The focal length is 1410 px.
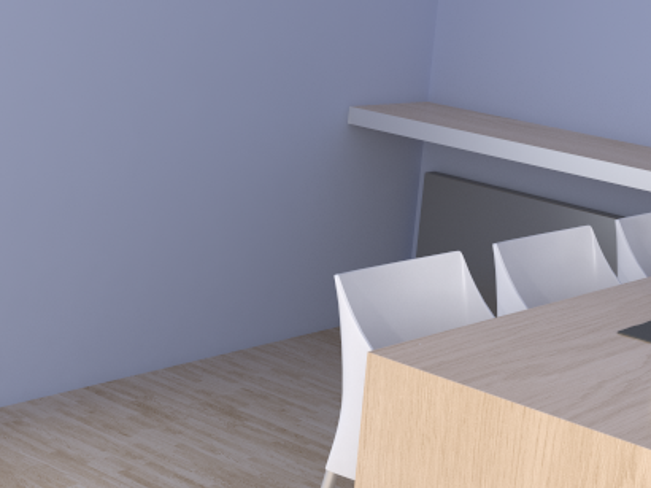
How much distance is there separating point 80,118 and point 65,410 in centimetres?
87

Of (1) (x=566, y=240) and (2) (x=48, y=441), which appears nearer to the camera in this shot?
(1) (x=566, y=240)

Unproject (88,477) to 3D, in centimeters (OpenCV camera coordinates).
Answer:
(-64, 63, 379)

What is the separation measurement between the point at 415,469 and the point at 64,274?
1.95 m

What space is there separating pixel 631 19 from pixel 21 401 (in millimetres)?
2395

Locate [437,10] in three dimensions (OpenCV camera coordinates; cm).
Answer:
(43, -88, 540)

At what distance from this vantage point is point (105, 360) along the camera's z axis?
452 cm

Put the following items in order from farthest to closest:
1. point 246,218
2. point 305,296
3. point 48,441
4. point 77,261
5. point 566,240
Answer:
1. point 305,296
2. point 246,218
3. point 77,261
4. point 48,441
5. point 566,240

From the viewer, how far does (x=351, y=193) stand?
17.3 ft

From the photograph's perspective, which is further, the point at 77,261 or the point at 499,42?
the point at 499,42

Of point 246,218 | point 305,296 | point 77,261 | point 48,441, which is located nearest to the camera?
point 48,441

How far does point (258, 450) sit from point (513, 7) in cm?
203

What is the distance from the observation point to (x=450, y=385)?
8.45 ft

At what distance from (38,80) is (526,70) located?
6.16 feet

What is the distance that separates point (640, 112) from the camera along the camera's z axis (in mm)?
4867

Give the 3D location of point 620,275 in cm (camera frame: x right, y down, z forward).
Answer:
(81, 9, 382)

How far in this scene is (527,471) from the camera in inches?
97.6

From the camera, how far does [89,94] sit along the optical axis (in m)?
4.26

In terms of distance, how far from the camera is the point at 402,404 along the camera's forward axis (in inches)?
105

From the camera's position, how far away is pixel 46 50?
13.5 ft

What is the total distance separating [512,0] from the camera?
5.17 meters

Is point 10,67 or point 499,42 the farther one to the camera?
point 499,42

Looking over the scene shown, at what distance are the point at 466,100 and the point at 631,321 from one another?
2394mm
